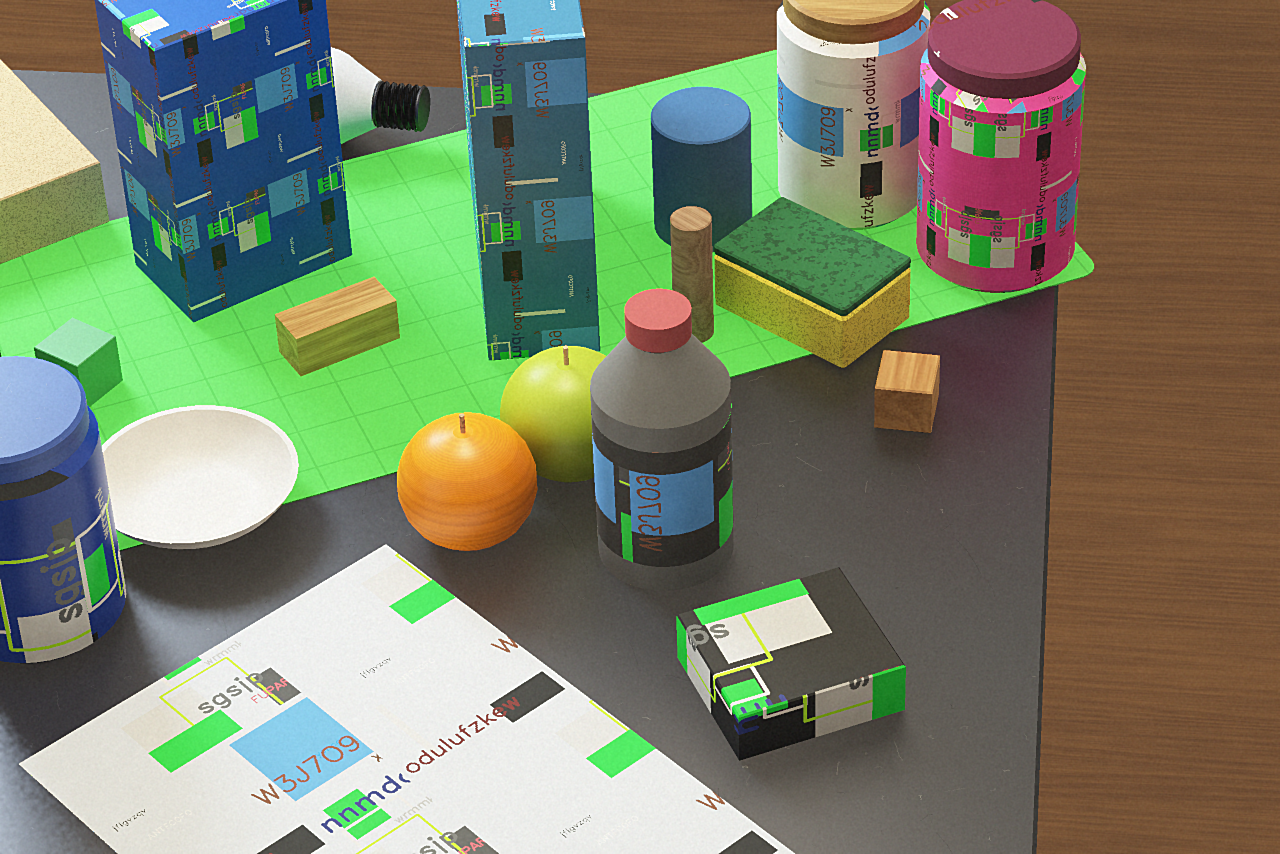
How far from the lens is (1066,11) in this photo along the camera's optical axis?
10.703 feet

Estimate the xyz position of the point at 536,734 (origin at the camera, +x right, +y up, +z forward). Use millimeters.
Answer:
(-46, -137, 1543)

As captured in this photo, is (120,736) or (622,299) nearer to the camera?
(120,736)

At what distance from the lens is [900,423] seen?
1.694 metres

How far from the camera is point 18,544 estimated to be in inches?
60.39

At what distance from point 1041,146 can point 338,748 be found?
0.471 meters

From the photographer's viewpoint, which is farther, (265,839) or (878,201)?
(878,201)

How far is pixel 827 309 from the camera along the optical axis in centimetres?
171.6

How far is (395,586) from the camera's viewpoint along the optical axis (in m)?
1.621

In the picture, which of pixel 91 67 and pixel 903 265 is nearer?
pixel 903 265

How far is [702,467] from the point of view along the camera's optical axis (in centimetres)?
157.3

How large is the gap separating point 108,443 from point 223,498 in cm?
6.2

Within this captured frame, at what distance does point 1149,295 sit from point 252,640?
1.475m

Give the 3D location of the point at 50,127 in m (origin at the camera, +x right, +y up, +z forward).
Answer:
(-0.315, 0.160, 1.850)

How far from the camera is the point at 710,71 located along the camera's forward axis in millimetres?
1943

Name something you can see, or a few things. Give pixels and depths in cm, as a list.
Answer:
- bottle (662,450): 155.9 cm
- cylinder (702,158): 177.3 cm

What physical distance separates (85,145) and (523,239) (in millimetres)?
329

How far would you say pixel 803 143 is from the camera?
5.885ft
